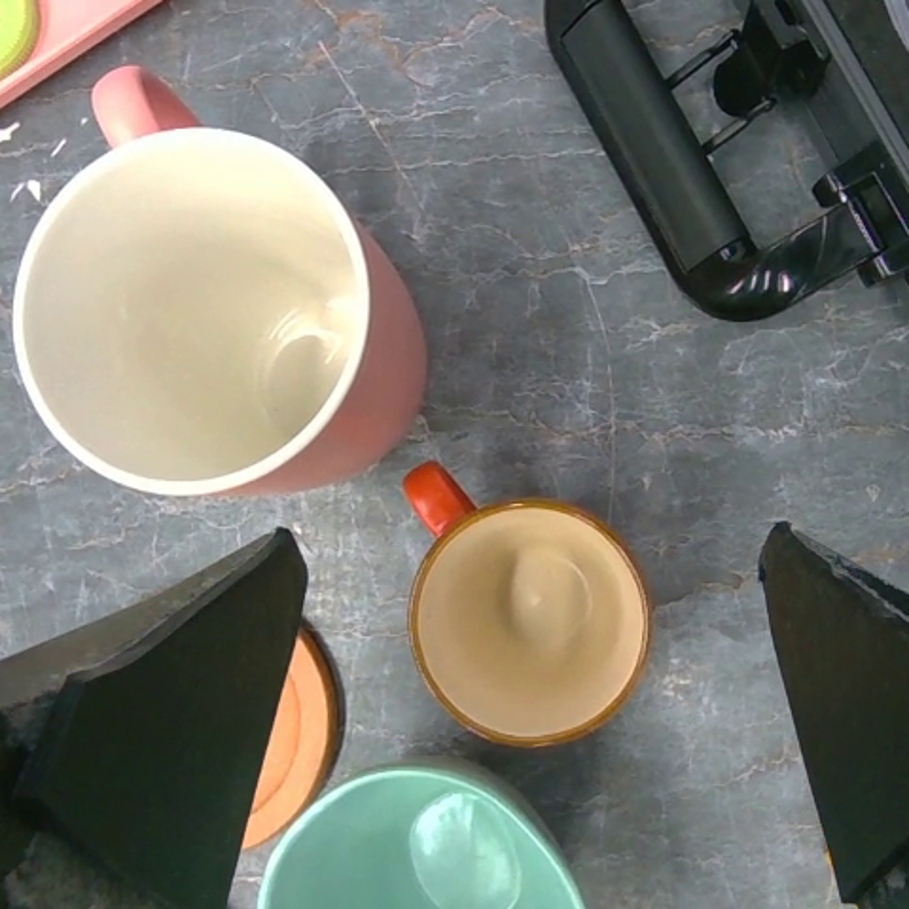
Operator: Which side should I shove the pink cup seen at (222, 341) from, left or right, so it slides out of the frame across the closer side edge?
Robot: Right.
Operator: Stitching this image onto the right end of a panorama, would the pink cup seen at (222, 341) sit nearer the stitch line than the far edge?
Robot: Yes.
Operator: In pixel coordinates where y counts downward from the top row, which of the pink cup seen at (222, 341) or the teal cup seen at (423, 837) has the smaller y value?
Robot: The pink cup.
